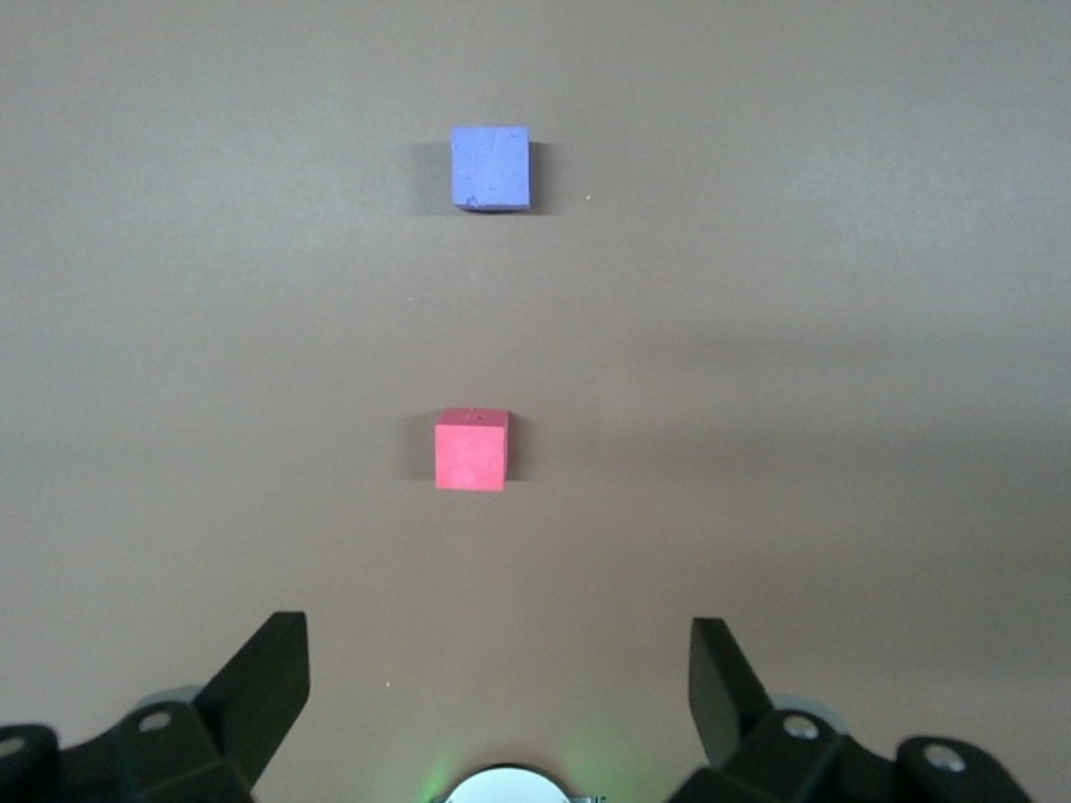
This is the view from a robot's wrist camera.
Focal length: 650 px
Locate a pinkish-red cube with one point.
(474, 452)

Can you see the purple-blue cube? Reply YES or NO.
YES

